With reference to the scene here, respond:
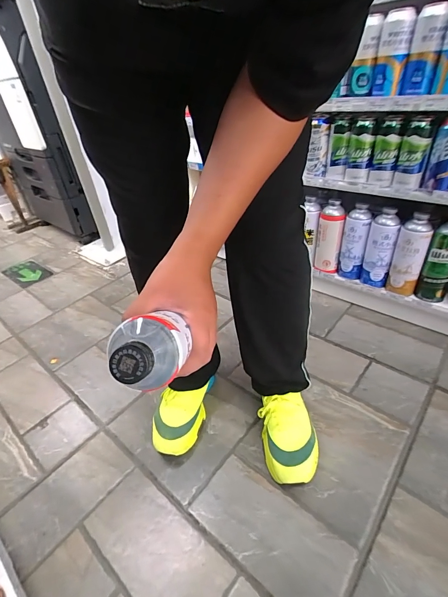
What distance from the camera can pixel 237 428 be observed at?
2.506ft

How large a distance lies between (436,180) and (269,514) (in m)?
0.856

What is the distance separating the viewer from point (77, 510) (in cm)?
64.8

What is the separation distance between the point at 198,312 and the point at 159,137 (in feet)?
1.119

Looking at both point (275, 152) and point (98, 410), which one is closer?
point (275, 152)

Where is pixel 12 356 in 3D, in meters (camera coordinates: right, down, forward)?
(-0.711, 0.196, 1.048)

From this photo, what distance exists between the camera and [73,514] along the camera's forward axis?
64.4 centimetres

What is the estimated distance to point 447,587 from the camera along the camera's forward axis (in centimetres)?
50.0

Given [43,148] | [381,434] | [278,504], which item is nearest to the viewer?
[278,504]

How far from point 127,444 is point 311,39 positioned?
821 millimetres

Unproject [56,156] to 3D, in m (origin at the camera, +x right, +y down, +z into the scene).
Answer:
(-0.798, -0.675, 1.484)

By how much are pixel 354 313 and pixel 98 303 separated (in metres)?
0.984

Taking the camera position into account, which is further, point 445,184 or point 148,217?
point 445,184

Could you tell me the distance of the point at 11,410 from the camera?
871 millimetres

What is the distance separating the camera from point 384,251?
0.938 metres

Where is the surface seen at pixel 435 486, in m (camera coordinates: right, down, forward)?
(0.406, 0.362, 0.599)

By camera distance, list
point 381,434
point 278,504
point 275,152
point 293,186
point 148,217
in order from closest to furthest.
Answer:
point 275,152, point 293,186, point 148,217, point 278,504, point 381,434

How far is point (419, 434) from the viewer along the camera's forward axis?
0.736m

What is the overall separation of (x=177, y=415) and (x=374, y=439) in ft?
1.462

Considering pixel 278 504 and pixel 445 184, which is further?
pixel 445 184

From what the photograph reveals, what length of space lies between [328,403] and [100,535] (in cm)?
58.1

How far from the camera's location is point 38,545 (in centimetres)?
60.6

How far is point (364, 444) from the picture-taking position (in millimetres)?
700
